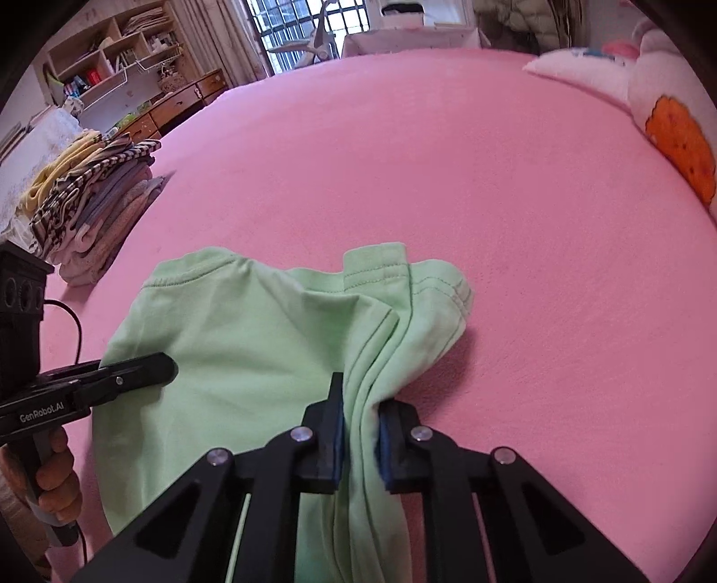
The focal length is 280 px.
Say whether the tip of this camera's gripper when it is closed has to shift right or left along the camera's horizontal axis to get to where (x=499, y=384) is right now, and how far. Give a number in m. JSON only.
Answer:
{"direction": "right", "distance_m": 0.068}

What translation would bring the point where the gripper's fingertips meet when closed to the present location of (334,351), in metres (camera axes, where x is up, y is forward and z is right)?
(0.015, 0.006, -0.014)

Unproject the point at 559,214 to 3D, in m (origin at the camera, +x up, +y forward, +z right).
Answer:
(0.075, 0.166, 0.159)

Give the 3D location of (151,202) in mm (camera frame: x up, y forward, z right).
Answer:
(185, 348, -360)

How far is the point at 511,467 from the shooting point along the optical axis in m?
0.061

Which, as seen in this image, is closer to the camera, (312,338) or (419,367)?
(419,367)

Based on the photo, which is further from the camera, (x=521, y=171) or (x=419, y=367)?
(x=521, y=171)

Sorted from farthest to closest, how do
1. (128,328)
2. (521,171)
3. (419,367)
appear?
(521,171)
(128,328)
(419,367)

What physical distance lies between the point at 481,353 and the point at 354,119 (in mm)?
341

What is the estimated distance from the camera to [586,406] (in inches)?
3.92

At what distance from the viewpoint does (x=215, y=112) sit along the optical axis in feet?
2.081

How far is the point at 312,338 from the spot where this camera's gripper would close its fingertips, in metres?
0.035

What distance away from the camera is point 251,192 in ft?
0.830

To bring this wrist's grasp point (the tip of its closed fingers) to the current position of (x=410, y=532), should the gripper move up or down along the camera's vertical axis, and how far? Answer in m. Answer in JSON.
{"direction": "down", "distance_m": 0.063}

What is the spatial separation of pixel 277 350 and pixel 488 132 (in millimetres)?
313

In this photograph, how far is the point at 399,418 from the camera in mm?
92

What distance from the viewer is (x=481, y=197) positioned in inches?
7.39

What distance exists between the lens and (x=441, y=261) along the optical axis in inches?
4.91

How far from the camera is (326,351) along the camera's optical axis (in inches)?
5.40

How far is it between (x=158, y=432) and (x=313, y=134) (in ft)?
1.195

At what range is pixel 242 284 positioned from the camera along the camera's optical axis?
159 millimetres

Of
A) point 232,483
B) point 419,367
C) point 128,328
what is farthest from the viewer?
point 128,328

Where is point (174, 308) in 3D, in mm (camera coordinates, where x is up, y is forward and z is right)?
(0, 158, -127)

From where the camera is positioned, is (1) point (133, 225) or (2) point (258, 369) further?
(1) point (133, 225)

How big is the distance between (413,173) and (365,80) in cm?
43.8

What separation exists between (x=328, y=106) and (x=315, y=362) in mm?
433

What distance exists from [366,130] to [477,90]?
0.861ft
